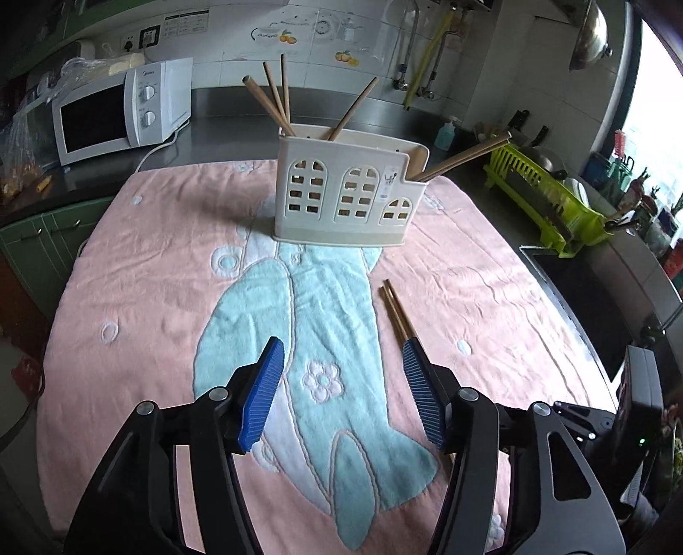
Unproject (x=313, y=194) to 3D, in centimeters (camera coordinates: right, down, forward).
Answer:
(-3.6, -9.7, 30.2)

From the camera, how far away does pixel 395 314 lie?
297 mm

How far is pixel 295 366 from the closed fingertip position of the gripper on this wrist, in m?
0.12

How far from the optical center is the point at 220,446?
0.05m

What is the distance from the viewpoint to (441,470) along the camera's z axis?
18.2cm

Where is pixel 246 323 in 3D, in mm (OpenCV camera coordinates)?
(-98, 48, 249)

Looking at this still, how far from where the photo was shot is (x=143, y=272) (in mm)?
255

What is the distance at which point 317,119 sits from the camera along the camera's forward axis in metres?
0.91

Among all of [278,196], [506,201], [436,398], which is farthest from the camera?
[506,201]

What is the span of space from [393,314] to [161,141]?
728 mm

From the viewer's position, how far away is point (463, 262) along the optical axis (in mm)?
400

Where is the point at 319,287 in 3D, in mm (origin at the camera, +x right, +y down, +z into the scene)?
(-29, 13, 302)

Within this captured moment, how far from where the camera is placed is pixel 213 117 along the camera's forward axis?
777 mm

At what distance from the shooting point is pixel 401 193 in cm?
31.9

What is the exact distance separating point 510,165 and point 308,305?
2.472 ft

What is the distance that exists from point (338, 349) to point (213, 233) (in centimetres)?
22.8

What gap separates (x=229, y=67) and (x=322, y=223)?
34.61 inches

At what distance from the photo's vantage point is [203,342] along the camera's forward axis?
0.733 ft

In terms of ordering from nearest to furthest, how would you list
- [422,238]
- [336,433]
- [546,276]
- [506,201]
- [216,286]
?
[336,433]
[216,286]
[422,238]
[546,276]
[506,201]

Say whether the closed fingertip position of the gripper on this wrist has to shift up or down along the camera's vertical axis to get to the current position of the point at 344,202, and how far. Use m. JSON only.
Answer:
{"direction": "up", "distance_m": 0.125}

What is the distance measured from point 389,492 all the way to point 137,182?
622mm

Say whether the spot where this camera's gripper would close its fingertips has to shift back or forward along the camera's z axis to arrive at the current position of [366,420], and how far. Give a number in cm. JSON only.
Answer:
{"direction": "forward", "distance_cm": 7.9}

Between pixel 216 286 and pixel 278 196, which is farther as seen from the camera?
pixel 278 196

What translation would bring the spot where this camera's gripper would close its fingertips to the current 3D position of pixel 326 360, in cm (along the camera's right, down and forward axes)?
(-1.7, 4.7, 11.4)

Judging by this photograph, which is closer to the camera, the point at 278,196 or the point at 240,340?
the point at 240,340

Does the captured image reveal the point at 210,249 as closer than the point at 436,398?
No

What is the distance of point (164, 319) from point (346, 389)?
7.81 inches
